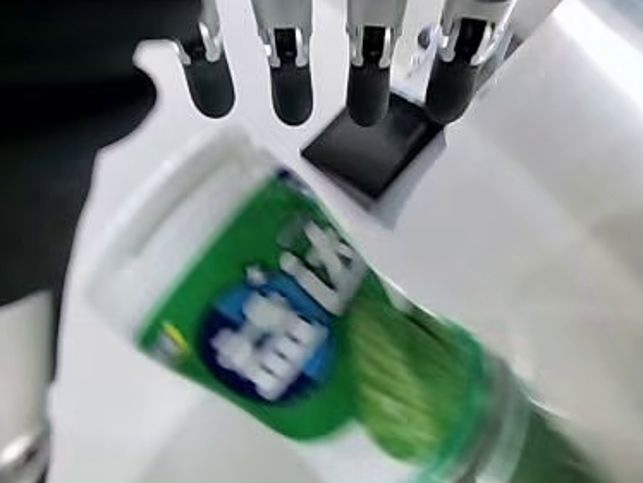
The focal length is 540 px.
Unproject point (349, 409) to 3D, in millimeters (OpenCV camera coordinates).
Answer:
(7, 43, 142)

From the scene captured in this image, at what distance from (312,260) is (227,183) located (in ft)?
0.095

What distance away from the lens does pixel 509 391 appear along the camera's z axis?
17.2cm

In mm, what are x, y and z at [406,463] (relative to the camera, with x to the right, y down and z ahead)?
(23, 59, 148)

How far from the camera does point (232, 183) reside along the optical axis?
136 millimetres

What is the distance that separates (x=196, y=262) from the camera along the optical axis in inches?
5.09

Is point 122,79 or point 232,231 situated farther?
point 232,231

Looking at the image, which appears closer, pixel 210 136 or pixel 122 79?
pixel 122 79

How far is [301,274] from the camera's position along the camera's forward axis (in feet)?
0.451

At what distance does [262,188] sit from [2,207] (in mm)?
86

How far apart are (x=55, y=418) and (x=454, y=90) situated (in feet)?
1.149

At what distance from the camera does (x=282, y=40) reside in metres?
0.150

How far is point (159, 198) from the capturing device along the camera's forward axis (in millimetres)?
131

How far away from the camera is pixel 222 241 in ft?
0.431

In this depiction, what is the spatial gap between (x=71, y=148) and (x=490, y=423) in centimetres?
14.4

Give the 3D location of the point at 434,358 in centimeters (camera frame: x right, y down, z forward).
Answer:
(3.2, 3.3, 15.4)

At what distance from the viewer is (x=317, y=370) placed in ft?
0.453

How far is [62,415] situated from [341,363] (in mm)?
310

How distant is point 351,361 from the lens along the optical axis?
14.2 centimetres

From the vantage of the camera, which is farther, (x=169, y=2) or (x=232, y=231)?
(x=232, y=231)
